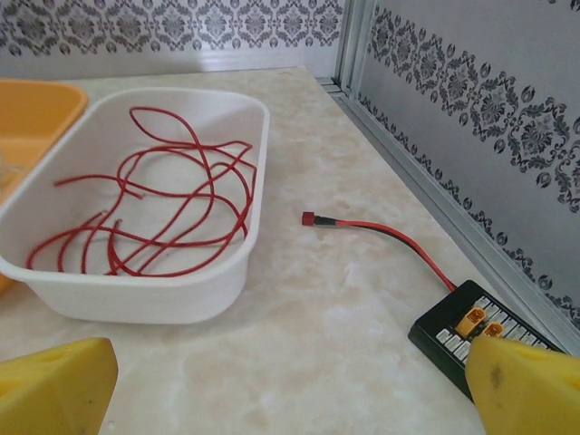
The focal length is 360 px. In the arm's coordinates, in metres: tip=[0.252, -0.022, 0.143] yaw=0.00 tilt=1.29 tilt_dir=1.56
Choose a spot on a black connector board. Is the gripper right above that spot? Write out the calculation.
Black connector board: at (453, 331)
Where the gripper would land: below the image
Offset right in the image ≈ 0.114 m
Offset up in the image ≈ 0.079 m
Image right, in the arm's axes = (cos(yaw), sin(yaw)) = (cos(0.00), sin(0.00)) = (1.000, 0.000)
Image up, in the arm's axes = (-sin(yaw), cos(yaw)) = (0.000, 1.000)
Move = offset right · image right + offset up · image up = 0.114 · (1.000, 0.000) + 0.079 · (0.000, 1.000) = (0.114, 0.079) m
New position = tip + move = (0.252, -0.022) + (0.114, 0.079) = (0.366, 0.057) m
Length of the move = √(0.114² + 0.079²) = 0.139 m
Lined up (within 0.02 m)? 0.139 ≥ 0.02, so no
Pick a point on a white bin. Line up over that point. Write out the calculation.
White bin: at (137, 294)
Where the gripper would land: below the image
Offset right in the image ≈ -0.082 m
Offset up in the image ≈ 0.074 m
Image right, in the arm's axes = (cos(yaw), sin(yaw)) = (cos(0.00), sin(0.00)) = (1.000, 0.000)
Image up, in the arm's axes = (-sin(yaw), cos(yaw)) = (0.000, 1.000)
Move = offset right · image right + offset up · image up = -0.082 · (1.000, 0.000) + 0.074 · (0.000, 1.000) = (-0.082, 0.074) m
New position = tip + move = (0.252, -0.022) + (-0.082, 0.074) = (0.170, 0.052) m
Length of the move = √((-0.082)² + 0.074²) = 0.110 m
Lined up before the move (within 0.02 m)? 0.110 ≥ 0.02, so no
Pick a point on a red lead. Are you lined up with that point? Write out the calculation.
Red lead: at (392, 229)
Where the gripper would land: below the image
Offset right in the image ≈ 0.094 m
Offset up in the image ≈ 0.177 m
Image right, in the arm's axes = (cos(yaw), sin(yaw)) = (cos(0.00), sin(0.00)) = (1.000, 0.000)
Image up, in the arm's axes = (-sin(yaw), cos(yaw)) = (0.000, 1.000)
Move = offset right · image right + offset up · image up = 0.094 · (1.000, 0.000) + 0.177 · (0.000, 1.000) = (0.094, 0.177) m
New position = tip + move = (0.252, -0.022) + (0.094, 0.177) = (0.346, 0.155) m
Length of the move = √(0.094² + 0.177²) = 0.200 m
Lined up (within 0.02 m)? 0.200 ≥ 0.02, so no
